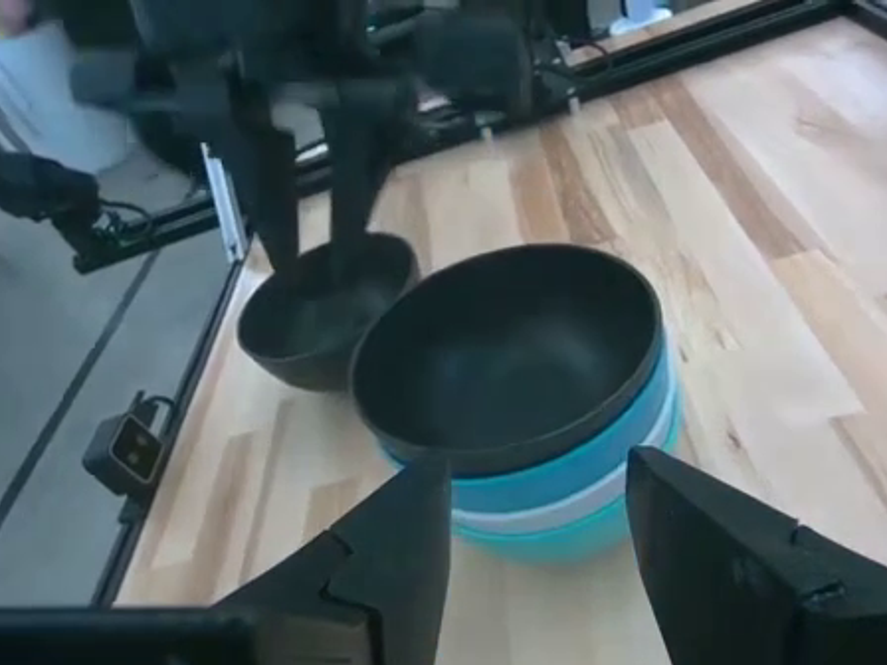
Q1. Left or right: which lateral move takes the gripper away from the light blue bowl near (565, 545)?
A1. left

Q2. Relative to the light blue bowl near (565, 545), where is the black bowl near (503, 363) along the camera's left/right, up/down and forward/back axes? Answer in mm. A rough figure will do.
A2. 25 left, 82 up, 67 forward

